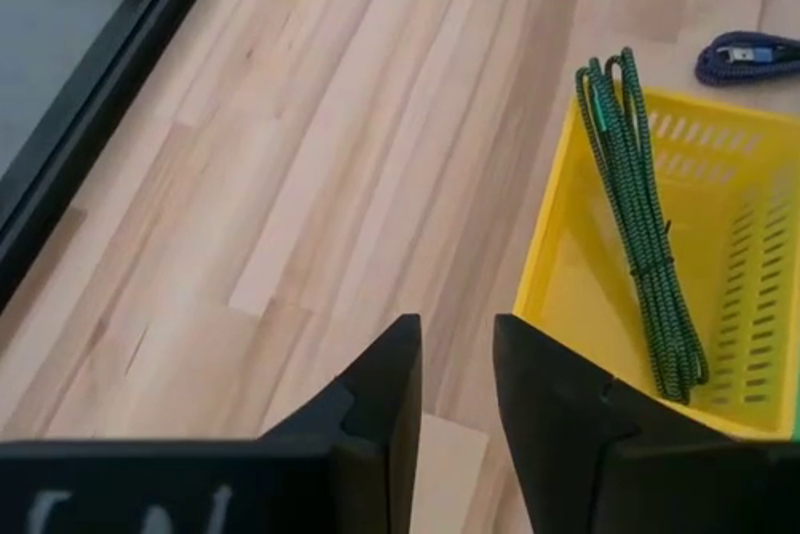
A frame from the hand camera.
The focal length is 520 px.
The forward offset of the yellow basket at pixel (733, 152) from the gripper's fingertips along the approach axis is 7 inches.
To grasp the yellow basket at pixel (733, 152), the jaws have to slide right.
